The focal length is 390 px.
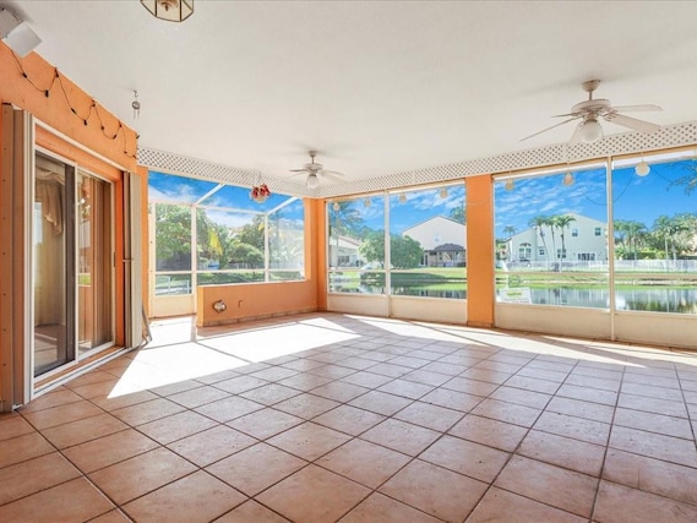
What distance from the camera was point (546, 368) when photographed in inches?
172

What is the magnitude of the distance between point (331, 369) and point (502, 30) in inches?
138

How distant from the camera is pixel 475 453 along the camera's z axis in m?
2.44

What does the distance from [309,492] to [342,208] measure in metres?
7.56

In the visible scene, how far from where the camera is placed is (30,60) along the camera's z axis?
10.6 feet

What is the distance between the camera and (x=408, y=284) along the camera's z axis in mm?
8235

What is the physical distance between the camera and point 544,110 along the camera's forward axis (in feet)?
15.5

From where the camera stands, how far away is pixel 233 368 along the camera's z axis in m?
4.31

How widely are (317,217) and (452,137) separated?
4446 millimetres

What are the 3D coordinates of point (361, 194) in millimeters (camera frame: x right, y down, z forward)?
(289, -1505, 8733)

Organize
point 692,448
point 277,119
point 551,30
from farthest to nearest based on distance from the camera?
point 277,119 → point 551,30 → point 692,448

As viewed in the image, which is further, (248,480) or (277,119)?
(277,119)

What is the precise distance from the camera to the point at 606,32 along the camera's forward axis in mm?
3153

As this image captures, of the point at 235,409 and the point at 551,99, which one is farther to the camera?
the point at 551,99

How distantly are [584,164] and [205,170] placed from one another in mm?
6298

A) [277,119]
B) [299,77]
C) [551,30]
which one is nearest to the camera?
[551,30]

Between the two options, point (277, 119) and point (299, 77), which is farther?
point (277, 119)

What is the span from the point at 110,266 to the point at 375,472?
14.3 ft

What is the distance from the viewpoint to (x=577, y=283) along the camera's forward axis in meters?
6.31

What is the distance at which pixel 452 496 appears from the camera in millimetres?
1993

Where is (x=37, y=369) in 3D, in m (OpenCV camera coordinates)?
(-2.96, 1.02, 3.62)

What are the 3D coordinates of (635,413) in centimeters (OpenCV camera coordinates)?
(222, 118, 311)

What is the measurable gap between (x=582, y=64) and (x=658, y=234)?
345cm
